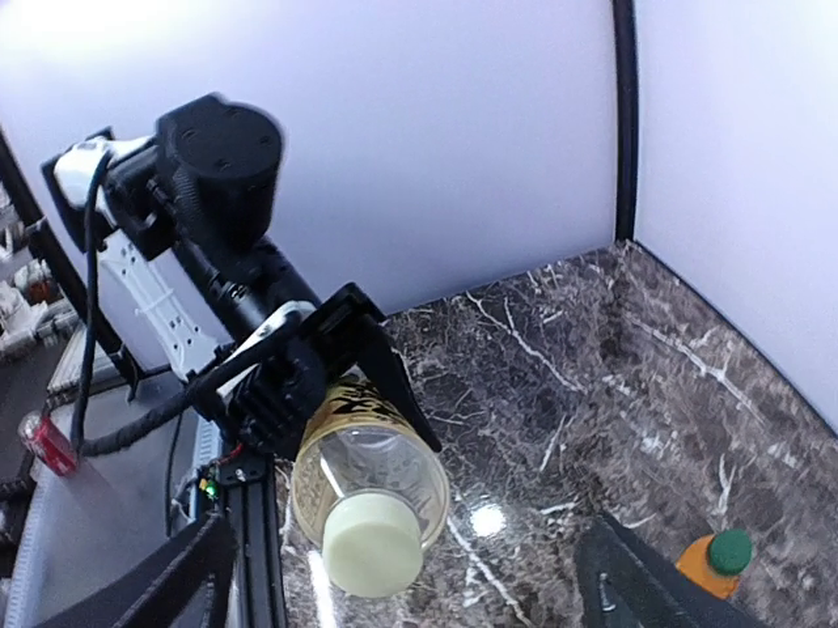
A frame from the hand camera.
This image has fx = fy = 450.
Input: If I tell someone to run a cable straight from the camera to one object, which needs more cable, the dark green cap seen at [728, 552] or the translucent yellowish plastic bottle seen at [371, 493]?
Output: the dark green cap
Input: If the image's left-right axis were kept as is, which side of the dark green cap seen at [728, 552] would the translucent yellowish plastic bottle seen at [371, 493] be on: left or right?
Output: left
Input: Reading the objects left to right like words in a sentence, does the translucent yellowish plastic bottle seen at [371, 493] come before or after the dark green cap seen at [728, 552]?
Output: before
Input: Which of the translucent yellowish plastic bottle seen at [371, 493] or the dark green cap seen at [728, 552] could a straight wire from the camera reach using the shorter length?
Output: the translucent yellowish plastic bottle
